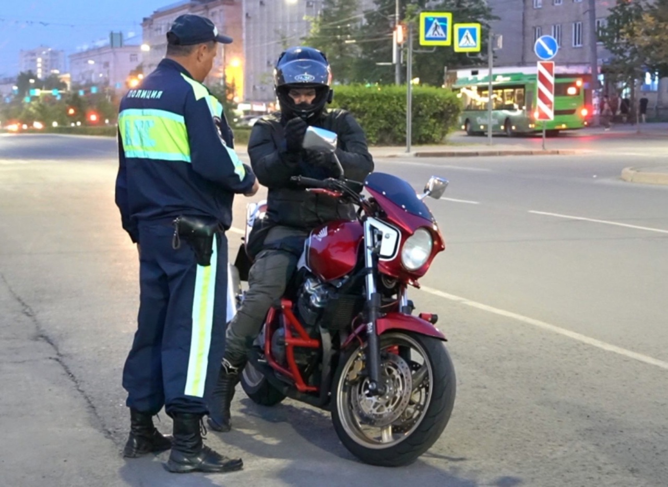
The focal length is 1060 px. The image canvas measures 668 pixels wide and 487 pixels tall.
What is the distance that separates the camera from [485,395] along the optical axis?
18.0 ft

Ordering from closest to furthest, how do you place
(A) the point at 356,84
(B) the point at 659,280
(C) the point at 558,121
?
(B) the point at 659,280
(A) the point at 356,84
(C) the point at 558,121

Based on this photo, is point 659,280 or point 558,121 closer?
point 659,280

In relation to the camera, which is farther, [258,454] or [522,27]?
[522,27]

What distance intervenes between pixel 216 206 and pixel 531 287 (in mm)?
4832

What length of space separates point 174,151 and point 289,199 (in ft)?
2.46

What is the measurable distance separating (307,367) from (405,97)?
3227 centimetres

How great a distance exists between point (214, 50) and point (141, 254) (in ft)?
2.92

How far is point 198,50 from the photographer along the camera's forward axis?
14.1 feet

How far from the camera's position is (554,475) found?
4.30 m

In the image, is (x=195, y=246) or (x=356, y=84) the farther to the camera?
(x=356, y=84)

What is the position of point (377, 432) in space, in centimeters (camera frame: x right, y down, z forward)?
(18, 80, 446)

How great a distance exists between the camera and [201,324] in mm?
4285

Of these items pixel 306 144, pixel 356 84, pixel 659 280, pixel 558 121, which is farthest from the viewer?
pixel 558 121

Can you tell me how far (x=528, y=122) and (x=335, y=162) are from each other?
133 ft

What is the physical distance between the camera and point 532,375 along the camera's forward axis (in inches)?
233

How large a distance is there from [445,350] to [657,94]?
65339mm

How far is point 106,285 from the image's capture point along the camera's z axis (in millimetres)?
8805

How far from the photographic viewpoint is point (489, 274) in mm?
9227

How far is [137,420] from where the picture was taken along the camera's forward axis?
14.7 ft

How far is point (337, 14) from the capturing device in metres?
68.9

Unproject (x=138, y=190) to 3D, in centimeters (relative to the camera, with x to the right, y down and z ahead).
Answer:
(-79, -22, 426)

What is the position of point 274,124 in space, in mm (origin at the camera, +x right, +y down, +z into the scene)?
(-276, -548, 4867)
